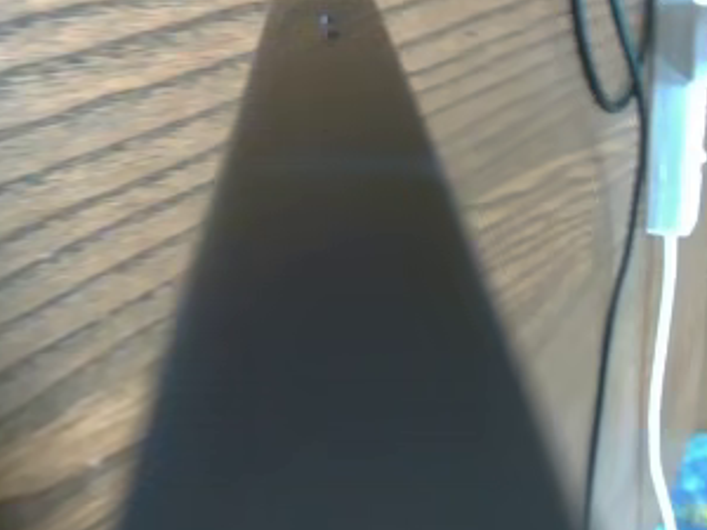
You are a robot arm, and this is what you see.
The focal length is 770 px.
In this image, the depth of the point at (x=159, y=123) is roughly 0.141 metres.
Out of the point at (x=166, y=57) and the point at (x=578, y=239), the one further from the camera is the point at (x=578, y=239).
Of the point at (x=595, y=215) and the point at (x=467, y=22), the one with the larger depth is the point at (x=595, y=215).
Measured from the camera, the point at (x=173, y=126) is 0.145 metres away.
